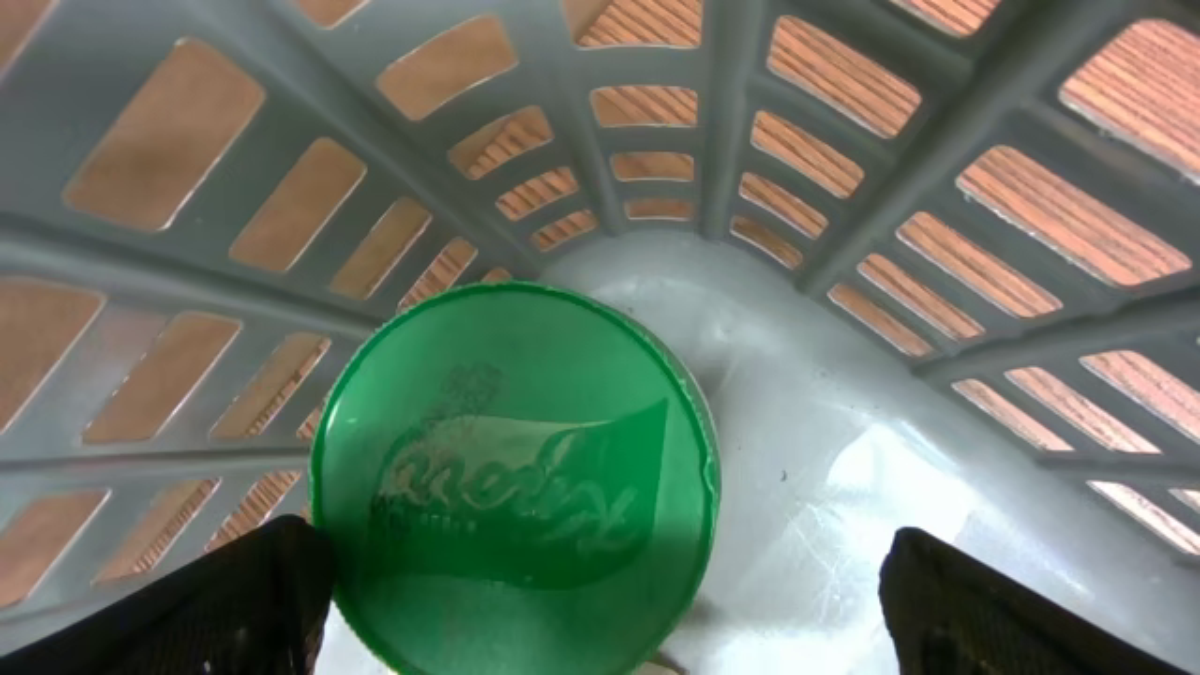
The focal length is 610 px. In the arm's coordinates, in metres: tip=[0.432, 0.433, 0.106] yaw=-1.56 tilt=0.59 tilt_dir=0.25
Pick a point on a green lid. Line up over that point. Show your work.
Green lid: pixel (518, 490)
Where the gripper would land: (596, 554)
Gap right in the picture ~ -0.010 m
Gap up in the picture ~ 0.010 m
Picture right, in the arm's axes = (cos(yaw), sin(yaw)) = (cos(-1.56), sin(-1.56)) = (0.011, -1.000)
Picture up, in the arm's axes = (-sin(yaw), cos(yaw)) = (1.000, 0.011)
Move = gap right * picture right + gap up * picture up = -0.010 * (0.011, -1.000) + 0.010 * (1.000, 0.011) = (0.010, 0.010) m
New position = tip + move = (0.432, 0.433) + (0.010, 0.010) = (0.442, 0.443) m
Length of the move = sqrt(0.010**2 + 0.010**2) = 0.014 m
Lined up already (within 0.02 m)? 0.014 < 0.02, so yes
